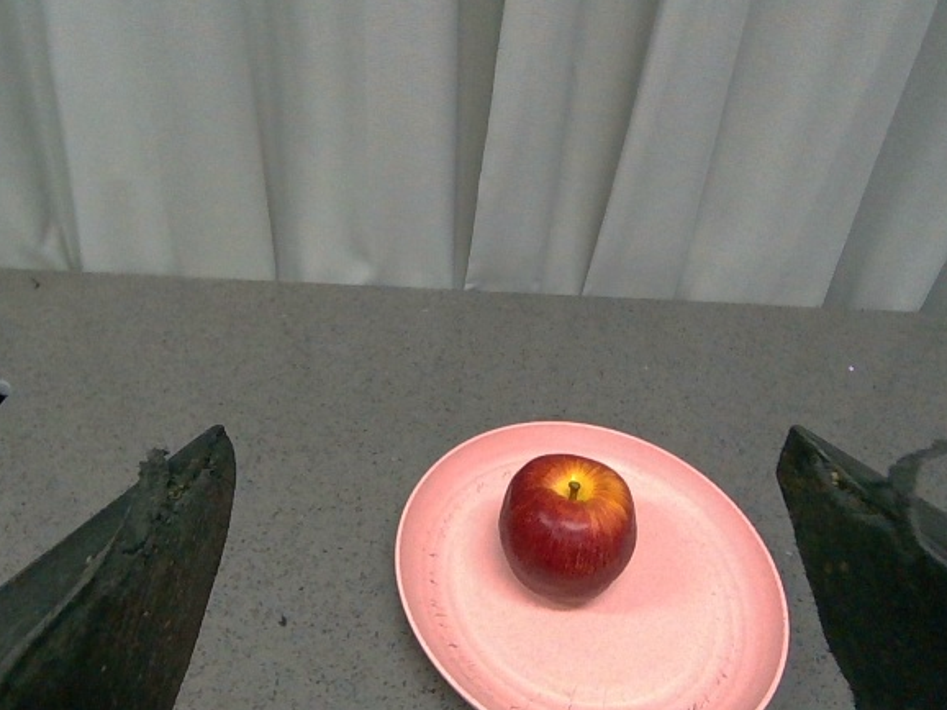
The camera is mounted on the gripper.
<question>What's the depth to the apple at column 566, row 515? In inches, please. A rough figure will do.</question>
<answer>14</answer>
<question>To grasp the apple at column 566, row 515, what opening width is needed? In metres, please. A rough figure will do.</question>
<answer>0.08</answer>
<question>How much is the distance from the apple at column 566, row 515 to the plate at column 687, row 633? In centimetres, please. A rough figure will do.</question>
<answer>11</answer>
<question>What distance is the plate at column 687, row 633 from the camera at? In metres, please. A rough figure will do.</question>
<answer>0.38</answer>
